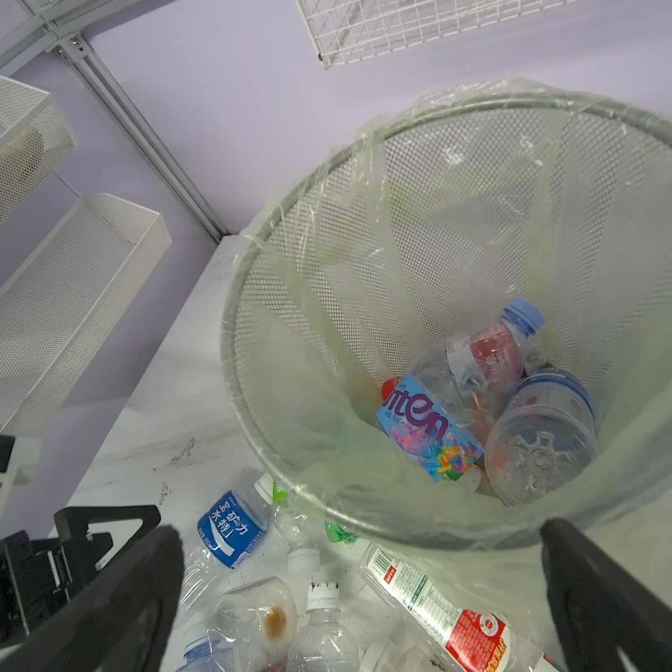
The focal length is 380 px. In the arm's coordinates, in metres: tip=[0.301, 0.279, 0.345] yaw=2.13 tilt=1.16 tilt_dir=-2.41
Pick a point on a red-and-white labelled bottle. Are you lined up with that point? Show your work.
Red-and-white labelled bottle: at (442, 616)
Spot straight below the gripper: (404, 567)
Error right in the picture ≈ -0.028 m, after correcting for the viewing angle (in raw pixels, the point is right of the landing spot)
Error up in the picture ≈ -0.006 m
Picture right, in the arm's axes = (cos(yaw), sin(yaw)) = (cos(2.13), sin(2.13)) = (-0.531, 0.848)
Picture up, in the arm's axes = (-sin(yaw), cos(yaw)) = (-0.848, -0.531)
Move = error right × picture right + error up × picture up = -0.028 × (-0.531, 0.848) + (-0.006) × (-0.848, -0.531) = (0.020, -0.021) m
New position = tip + move = (0.301, 0.279) + (0.020, -0.021) = (0.321, 0.258) m
Distance to move = √(0.020² + (-0.021)²) = 0.029 m
Lined up (within 0.02 m)? 0.029 ≥ 0.02, so no
